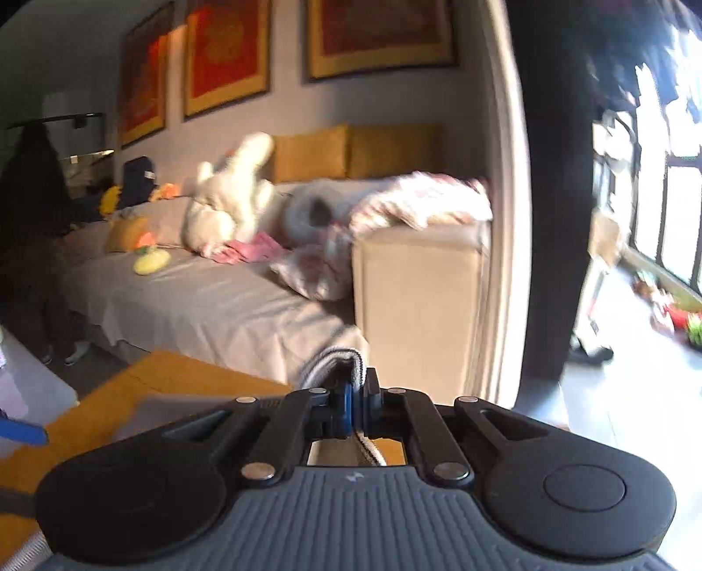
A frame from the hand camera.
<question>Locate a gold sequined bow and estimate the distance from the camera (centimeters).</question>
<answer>I don't see the gold sequined bow anywhere in the frame.</answer>
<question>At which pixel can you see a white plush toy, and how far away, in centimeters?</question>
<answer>(228, 207), 126.8 cm</answer>
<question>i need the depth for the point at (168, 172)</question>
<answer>180.0 cm</answer>
